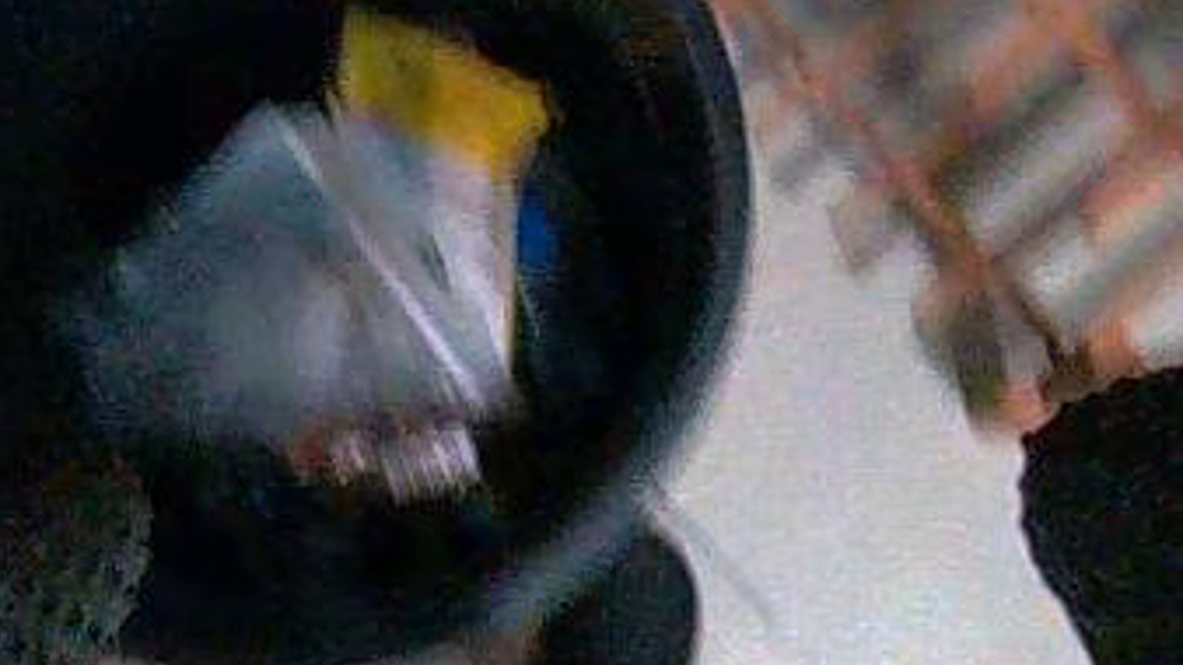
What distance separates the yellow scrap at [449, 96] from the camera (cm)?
46.1 centimetres
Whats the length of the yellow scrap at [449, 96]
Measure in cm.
7.1 centimetres
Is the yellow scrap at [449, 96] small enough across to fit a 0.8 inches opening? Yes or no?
no
